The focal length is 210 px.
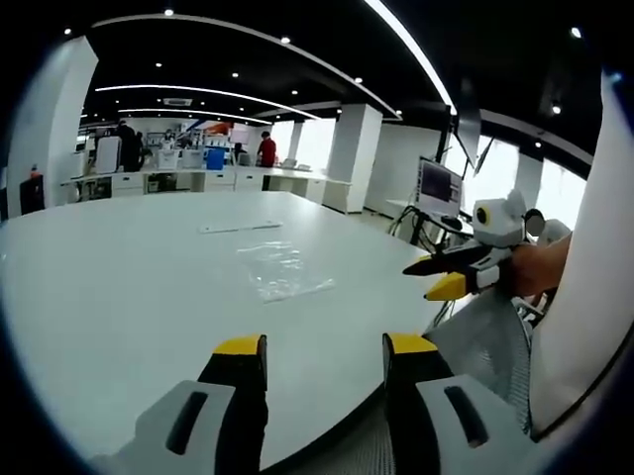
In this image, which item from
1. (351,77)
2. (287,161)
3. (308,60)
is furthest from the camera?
(287,161)

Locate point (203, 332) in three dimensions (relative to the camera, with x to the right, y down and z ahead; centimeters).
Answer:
(-17.0, 13.6, 24.2)

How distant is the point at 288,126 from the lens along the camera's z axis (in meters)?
5.840

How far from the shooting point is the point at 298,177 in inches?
117.64

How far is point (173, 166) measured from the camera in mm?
1843

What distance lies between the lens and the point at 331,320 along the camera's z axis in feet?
1.107

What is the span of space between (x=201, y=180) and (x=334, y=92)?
11.420 feet

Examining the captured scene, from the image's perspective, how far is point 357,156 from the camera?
161.98 inches

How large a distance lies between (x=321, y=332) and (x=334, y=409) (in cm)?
13.4

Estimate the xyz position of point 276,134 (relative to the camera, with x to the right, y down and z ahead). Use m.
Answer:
(-1.444, -3.306, 5.979)

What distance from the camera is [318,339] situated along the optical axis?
0.950 ft

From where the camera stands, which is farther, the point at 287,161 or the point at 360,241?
the point at 287,161

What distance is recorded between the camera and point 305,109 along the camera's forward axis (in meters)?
5.092

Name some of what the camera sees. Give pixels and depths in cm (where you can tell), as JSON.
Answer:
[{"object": "thin flat clear bag", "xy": [281, 273]}, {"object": "big white table", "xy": [118, 296]}, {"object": "monitor", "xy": [439, 188], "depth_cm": 89.5}]

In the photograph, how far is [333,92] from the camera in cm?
386.3

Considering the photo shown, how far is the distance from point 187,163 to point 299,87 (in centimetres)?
328.2

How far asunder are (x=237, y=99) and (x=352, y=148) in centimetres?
390.5

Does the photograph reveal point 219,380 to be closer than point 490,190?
Yes
